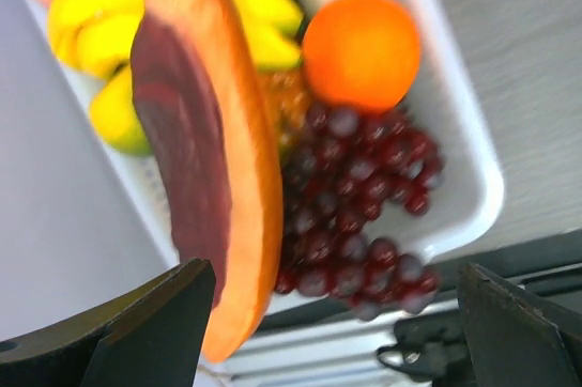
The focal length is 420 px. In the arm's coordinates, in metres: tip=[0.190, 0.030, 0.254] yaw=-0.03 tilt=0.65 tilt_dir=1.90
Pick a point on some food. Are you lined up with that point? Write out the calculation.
Food: at (354, 214)
Going straight down, the gripper lands at: (390, 188)
Gap right in the picture ≈ -0.022 m
Gap up in the picture ≈ -0.017 m
Picture right, in the arm's axes = (cos(yaw), sin(yaw)) = (cos(-0.03), sin(-0.03)) = (1.000, -0.030)
Picture up, in the arm's axes = (-sin(yaw), cos(yaw)) = (0.030, 1.000)
Move = gap right × picture right + gap up × picture up = -0.022 × (1.000, -0.030) + (-0.017) × (0.030, 1.000) = (-0.023, -0.016) m
Goal = tip + move = (0.190, 0.030) + (-0.023, -0.016) = (0.167, 0.014) m
Distance to move = √((-0.023)² + (-0.016)²) = 0.028 m
Lined up (within 0.02 m)? 0.028 ≥ 0.02, so no
